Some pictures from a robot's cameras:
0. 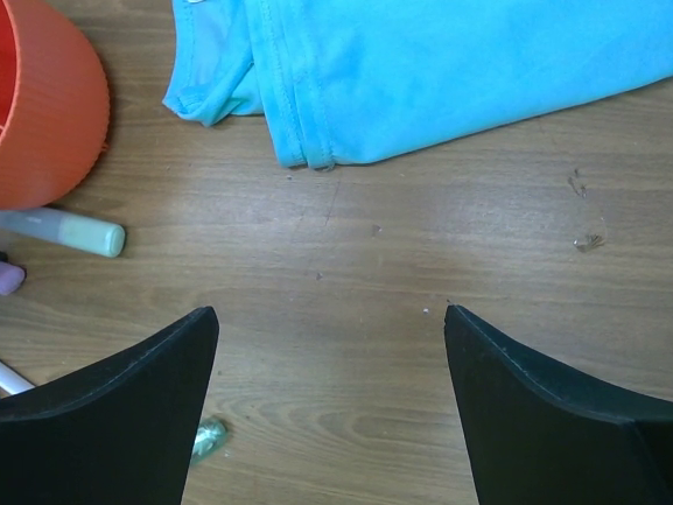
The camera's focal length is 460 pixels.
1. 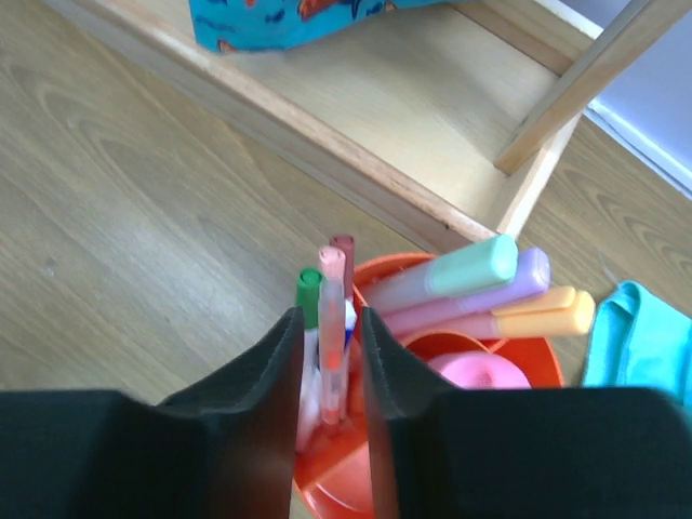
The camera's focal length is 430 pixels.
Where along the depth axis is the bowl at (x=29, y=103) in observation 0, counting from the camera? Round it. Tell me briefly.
Roughly 25 cm.
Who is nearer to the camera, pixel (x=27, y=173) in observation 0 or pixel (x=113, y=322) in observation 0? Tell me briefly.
Pixel (x=27, y=173) in observation 0 sits closer.
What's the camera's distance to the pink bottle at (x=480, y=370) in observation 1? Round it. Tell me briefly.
Its depth is about 15 cm.
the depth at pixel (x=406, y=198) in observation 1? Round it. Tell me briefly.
I'd say 28 cm.
